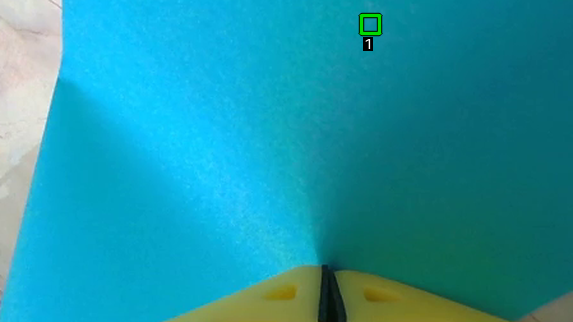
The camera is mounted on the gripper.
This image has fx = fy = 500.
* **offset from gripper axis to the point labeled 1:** Right: 0.4cm; up: 5.4cm.
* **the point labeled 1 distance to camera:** 6.1cm.
